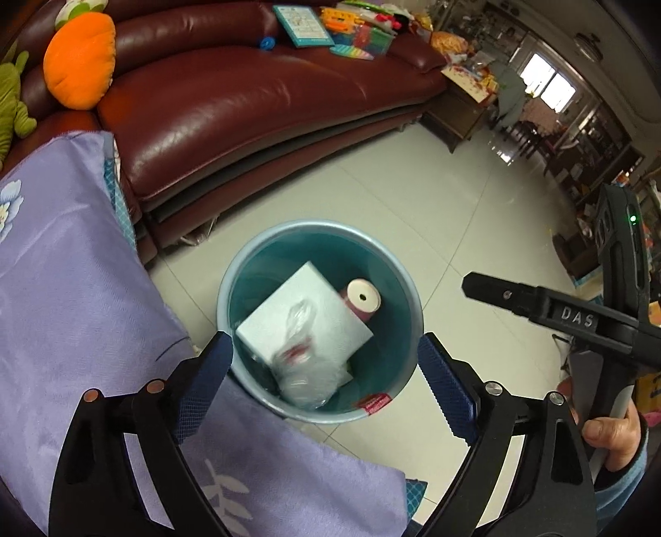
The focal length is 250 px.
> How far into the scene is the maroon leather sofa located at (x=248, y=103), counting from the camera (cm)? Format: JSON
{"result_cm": 42.9}
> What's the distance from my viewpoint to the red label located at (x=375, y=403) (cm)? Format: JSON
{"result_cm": 22.5}
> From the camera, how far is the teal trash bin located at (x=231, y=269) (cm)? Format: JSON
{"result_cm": 24.8}
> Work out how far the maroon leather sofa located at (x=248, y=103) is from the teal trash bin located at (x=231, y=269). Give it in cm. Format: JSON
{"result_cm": 39.1}
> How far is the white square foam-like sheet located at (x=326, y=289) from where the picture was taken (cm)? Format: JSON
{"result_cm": 33.1}
